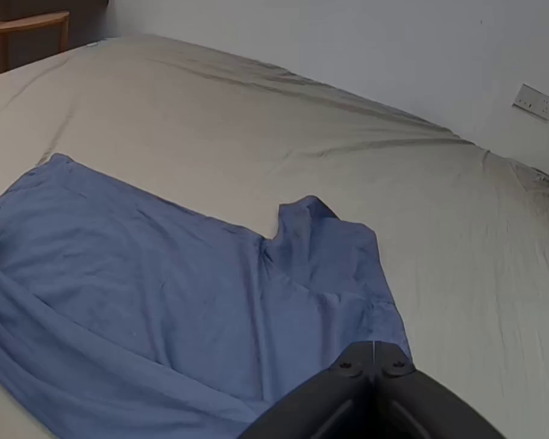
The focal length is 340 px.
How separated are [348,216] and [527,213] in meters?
0.588

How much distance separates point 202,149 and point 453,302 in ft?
1.860

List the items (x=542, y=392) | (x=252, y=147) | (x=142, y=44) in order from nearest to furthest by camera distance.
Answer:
(x=542, y=392)
(x=252, y=147)
(x=142, y=44)

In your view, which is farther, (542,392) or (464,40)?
(464,40)

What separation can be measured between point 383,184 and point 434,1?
0.781 metres

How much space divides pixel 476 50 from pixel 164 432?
134.8 cm

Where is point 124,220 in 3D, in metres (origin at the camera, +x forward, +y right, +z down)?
(0.511, -0.235, 0.004)

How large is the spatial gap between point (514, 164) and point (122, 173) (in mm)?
1303

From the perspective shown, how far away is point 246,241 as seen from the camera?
1.711 ft

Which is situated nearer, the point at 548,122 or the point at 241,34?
the point at 548,122

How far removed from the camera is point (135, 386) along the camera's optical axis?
326 mm

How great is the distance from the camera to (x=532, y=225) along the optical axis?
728 mm

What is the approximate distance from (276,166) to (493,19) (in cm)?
96.9

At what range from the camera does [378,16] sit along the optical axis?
1.056m

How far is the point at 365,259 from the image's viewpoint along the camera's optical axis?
523 millimetres

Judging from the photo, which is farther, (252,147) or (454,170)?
(454,170)

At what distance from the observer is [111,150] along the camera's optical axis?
648 millimetres

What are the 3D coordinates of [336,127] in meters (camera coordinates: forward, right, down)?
(0.944, 0.171, -0.264)

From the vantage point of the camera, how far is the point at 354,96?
1.226 metres

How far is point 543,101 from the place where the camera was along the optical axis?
0.957m

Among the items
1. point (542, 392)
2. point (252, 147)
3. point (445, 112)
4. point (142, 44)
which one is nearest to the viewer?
point (542, 392)

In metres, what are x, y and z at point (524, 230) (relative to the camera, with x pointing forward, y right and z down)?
(0.698, 0.621, 0.037)

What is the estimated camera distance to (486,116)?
1.089 m
